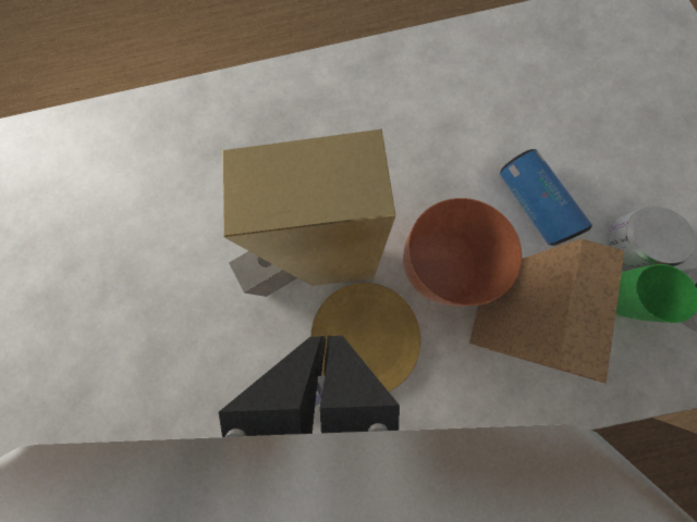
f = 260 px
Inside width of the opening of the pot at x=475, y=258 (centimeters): 12.2
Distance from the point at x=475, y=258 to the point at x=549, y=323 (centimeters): 16.4
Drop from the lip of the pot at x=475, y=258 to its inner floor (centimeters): 8.9
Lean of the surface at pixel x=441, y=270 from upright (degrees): 90
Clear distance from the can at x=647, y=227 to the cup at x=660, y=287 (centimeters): 1.1
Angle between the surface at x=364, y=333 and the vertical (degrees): 90
